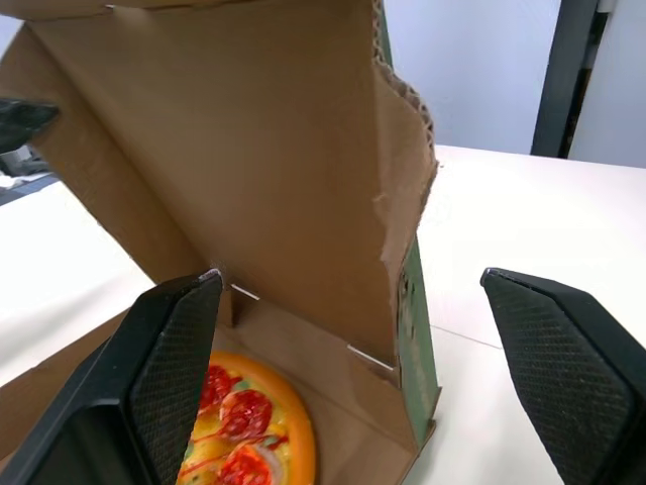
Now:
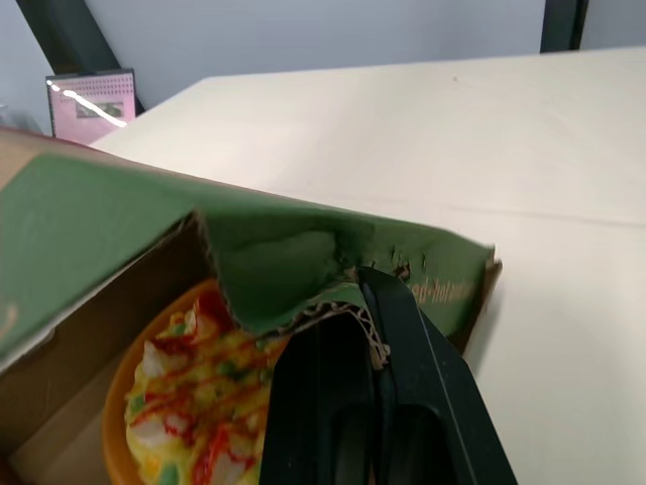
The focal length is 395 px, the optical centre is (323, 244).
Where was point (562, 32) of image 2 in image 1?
[553, 130]
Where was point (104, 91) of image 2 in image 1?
hidden
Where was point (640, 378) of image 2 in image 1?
out of view
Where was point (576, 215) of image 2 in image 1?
hidden
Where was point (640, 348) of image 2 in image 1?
out of view
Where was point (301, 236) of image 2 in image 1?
moved
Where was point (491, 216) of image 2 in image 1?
[439, 333]
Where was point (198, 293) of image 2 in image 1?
hidden
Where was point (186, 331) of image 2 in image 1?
hidden
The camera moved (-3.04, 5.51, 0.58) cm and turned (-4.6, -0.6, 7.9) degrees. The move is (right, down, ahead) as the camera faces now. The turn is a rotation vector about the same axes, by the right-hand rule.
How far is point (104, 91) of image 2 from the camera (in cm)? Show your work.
Same point in image 1: hidden, so can't triangulate
Depth ≈ 110.7 cm
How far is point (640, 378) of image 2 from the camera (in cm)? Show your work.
Same point in image 1: out of view, so can't triangulate
Depth ≈ 19.9 cm
